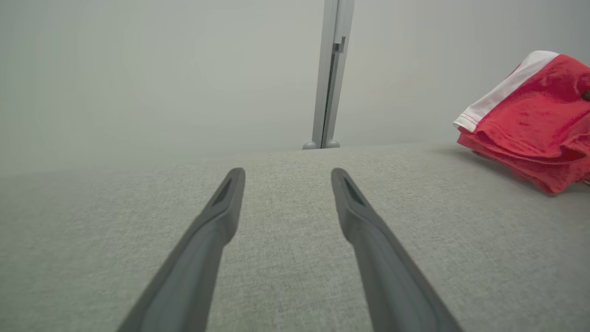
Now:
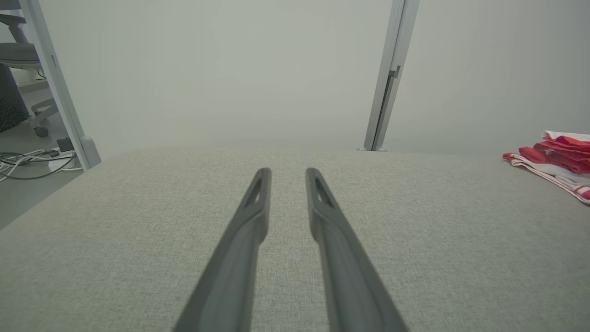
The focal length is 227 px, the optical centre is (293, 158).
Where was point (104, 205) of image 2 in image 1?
out of view
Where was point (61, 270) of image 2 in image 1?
out of view
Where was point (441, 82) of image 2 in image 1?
[393, 55]
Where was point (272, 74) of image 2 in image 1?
[174, 56]
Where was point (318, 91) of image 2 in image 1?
[244, 75]
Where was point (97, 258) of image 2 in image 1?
out of view
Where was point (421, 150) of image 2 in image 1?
[377, 137]
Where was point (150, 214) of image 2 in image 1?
out of view
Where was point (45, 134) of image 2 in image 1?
out of view
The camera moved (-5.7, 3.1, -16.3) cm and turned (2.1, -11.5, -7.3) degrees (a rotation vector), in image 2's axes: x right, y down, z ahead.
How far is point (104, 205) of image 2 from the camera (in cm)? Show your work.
In image 1: out of view, so can't triangulate
Depth ≈ 29.1 cm
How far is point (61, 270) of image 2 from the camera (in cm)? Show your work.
In image 1: out of view, so can't triangulate
Depth ≈ 20.5 cm
